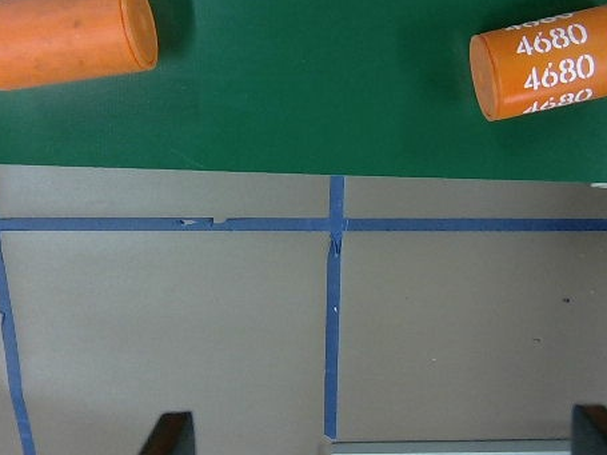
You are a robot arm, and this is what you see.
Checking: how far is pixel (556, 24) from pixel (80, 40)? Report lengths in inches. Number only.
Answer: 9.2
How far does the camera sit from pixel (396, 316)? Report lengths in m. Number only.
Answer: 0.472
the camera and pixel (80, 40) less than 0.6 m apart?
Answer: yes
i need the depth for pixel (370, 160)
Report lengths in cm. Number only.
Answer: 35.1
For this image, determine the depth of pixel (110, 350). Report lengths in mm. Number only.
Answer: 487
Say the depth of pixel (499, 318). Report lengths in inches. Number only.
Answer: 18.5
